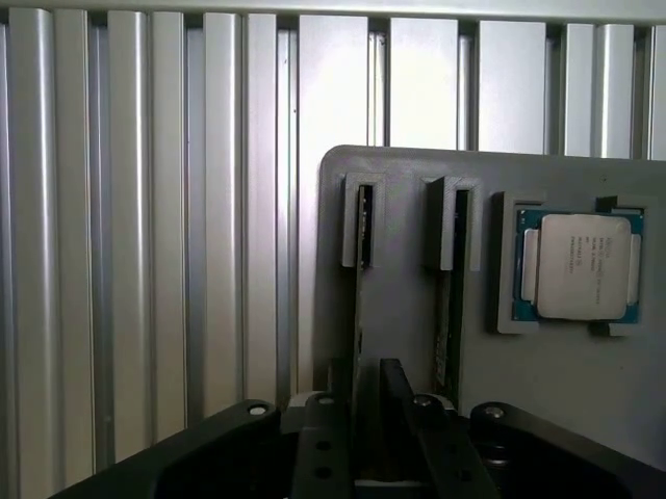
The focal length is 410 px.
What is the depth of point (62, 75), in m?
0.175
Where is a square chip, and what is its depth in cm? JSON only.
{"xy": [577, 259], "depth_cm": 16.2}
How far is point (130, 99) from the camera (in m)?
0.176
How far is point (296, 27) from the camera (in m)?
0.181
